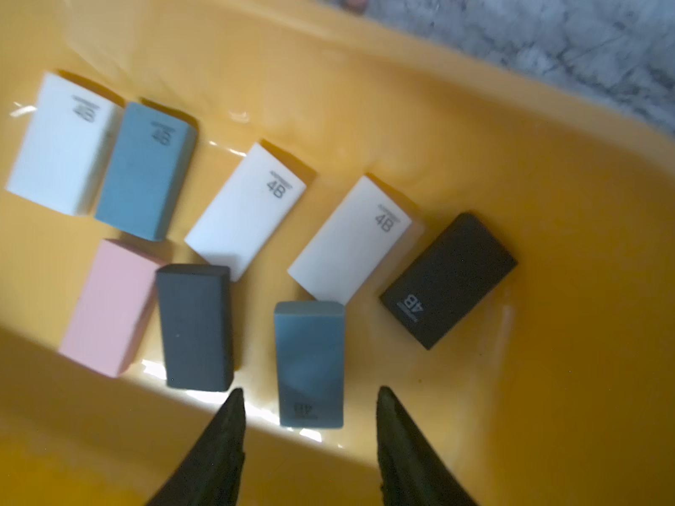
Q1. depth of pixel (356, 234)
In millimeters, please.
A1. The depth is 107 millimeters.

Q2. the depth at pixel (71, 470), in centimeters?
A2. Maybe 10.9 centimeters.

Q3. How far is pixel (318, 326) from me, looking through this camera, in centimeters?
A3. 9.8 centimeters from the camera.

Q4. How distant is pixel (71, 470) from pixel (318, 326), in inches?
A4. The distance is about 4.7 inches.

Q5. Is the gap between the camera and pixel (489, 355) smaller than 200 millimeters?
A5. Yes

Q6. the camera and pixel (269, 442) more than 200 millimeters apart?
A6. No

